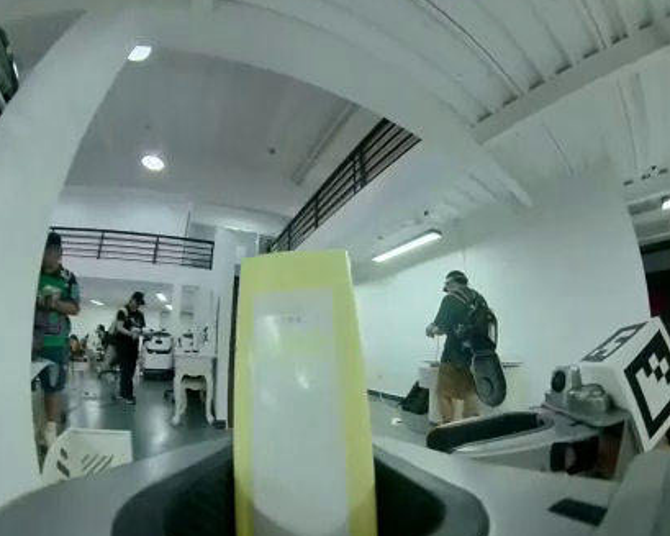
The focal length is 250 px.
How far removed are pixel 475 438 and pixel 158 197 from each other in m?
7.87

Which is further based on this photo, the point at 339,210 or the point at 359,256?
the point at 359,256

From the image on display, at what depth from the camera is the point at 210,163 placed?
236.51 inches

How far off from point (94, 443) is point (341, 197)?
3.85 metres

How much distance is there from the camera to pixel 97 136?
13.102ft

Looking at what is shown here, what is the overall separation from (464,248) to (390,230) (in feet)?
3.34

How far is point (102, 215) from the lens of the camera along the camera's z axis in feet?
15.80

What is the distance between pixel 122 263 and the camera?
15.683 feet

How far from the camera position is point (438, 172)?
2.31 meters

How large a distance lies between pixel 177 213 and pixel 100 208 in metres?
2.12

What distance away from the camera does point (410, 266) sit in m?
3.89

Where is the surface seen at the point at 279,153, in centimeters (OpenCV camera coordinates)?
(-133.8, -295.6, 605.5)

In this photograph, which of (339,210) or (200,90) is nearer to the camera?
(339,210)

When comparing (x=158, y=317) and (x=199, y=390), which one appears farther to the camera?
(x=158, y=317)

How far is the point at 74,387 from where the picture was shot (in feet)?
7.69

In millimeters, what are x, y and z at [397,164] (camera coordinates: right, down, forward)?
(666, -1098, 2602)

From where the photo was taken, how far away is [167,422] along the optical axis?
1899 millimetres
